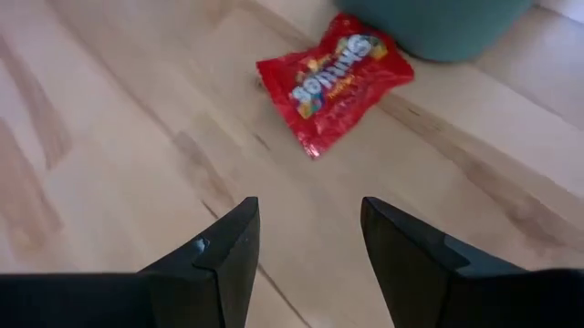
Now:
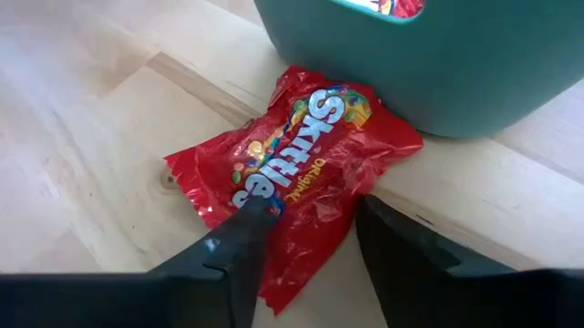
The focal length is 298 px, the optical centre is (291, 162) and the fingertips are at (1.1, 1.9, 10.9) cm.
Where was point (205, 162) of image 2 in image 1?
[278, 69]
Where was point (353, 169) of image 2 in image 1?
[370, 85]
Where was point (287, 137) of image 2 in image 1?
[332, 60]
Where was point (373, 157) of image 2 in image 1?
[383, 80]
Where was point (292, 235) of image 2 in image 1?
[326, 119]
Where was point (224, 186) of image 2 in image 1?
[289, 83]
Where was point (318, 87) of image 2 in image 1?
[356, 32]
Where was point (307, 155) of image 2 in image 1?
[343, 72]
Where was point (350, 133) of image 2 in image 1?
[372, 63]
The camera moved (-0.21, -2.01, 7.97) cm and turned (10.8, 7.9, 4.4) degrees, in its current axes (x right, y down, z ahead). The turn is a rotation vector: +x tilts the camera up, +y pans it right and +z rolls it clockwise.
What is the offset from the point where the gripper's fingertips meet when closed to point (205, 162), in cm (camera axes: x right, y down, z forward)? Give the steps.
In image 1: (278, 69)
Lens distortion: small
Without the rotation = (278, 69) rotated by (-10.8, -7.9, -4.4) degrees = (233, 130)
Parallax in y = 130 - 162 = -32 px
Pixels from centre = 130 - 162 = -32 px
Depth = (focal length · move down - pixels from centre · move ahead) / parallax = (298 · (-2.01) - (-32) · 7.97) / (-32) = (-598.98 - (-255.04)) / (-32) = -343.94 / (-32) = 10.7 cm
Right of the camera = (x - centre x) · depth / focal length = (205 - 291) · 10.7 / 298 = -3.1 cm
Down from the camera = (y - centre y) · depth / focal length = (162 - 162) · 10.7 / 298 = 0.0 cm
Offset = (right, down, depth) - fingertips = (-3.1, 0.0, 10.7) - (1.1, 1.9, 10.9) = (-4.2, -1.9, -0.2) cm
If I closed now, would that point be between the fingertips? maybe
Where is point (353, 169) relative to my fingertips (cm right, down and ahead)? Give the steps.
In image 1: (370, 85)
Lens distortion: small
Without the rotation = (370, 85) rotated by (-10.8, -7.9, -4.4) degrees = (322, 140)
Parallax in x = 322 - 353 = -31 px
Pixels from centre = 322 - 291 = 31 px
Depth = (focal length · move right - pixels from centre · move ahead) / parallax = (298 · (-0.21) - 31 · 7.97) / (-31) = (-62.58 - 247.07) / (-31) = -309.65 / (-31) = 10.0 cm
Right of the camera = (x - centre x) · depth / focal length = (353 - 291) · 10.0 / 298 = 2.1 cm
Down from the camera = (y - centre y) · depth / focal length = (169 - 162) · 10.0 / 298 = 0.2 cm
Offset = (right, down, depth) - fingertips = (2.1, 0.2, 10.0) - (1.1, 1.9, 10.9) = (1.0, -1.7, -0.9) cm
If I closed now, would that point be between the fingertips? no
